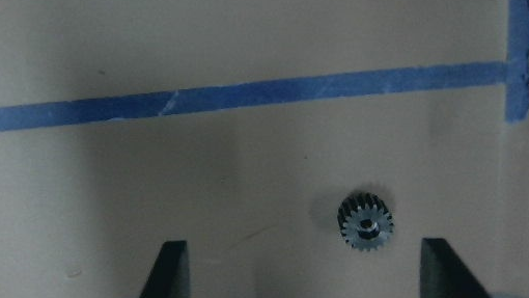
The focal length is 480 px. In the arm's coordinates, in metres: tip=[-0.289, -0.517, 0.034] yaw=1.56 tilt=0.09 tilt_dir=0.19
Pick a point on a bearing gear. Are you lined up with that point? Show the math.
Bearing gear: at (364, 222)
Going straight down, the gripper lands at: (293, 201)
Offset right in the image ≈ 0.029 m
Offset up in the image ≈ -0.009 m
Image right, in the arm's axes = (cos(yaw), sin(yaw)) = (cos(1.56), sin(1.56)) = (0.011, 1.000)
Image up, in the arm's axes = (-sin(yaw), cos(yaw)) = (-1.000, 0.011)
Move = offset right · image right + offset up · image up = 0.029 · (0.011, 1.000) + (-0.009) · (-1.000, 0.011) = (0.009, 0.029) m
New position = tip + move = (-0.289, -0.517) + (0.009, 0.029) = (-0.280, -0.488) m
Length of the move = √(0.009² + 0.029²) = 0.030 m
Lined up (within 0.02 m)? 0.030 ≥ 0.02, so no
